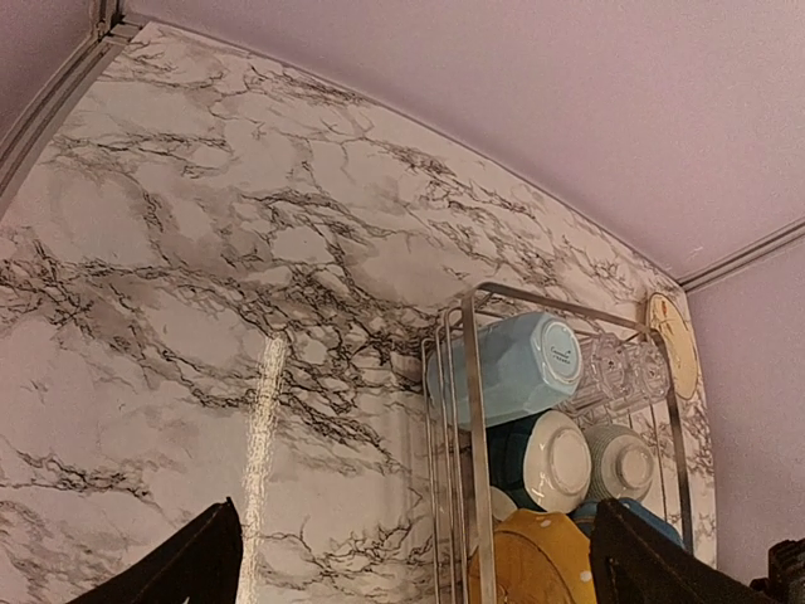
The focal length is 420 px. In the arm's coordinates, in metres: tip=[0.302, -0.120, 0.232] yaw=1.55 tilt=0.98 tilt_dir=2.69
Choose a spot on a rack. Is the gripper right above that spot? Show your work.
Rack: at (450, 510)
Where the gripper would land: (250, 498)
Error right in the image ~ 0.174 m
Error up in the image ~ -0.008 m
Image right, in the arm's axes = (cos(yaw), sin(yaw)) = (cos(1.55), sin(1.55)) = (0.021, 1.000)
Image up, in the arm's axes = (-sin(yaw), cos(yaw)) = (-1.000, 0.021)
Move = error right * image right + error up * image up = 0.174 * (0.021, 1.000) + (-0.008) * (-1.000, 0.021) = (0.012, 0.174) m
Goal = tip + move = (0.302, -0.120) + (0.012, 0.174) = (0.314, 0.054) m
Distance to move = sqrt(0.012**2 + 0.174**2) = 0.174 m
Lined up (within 0.02 m)? 0.174 >= 0.02, so no
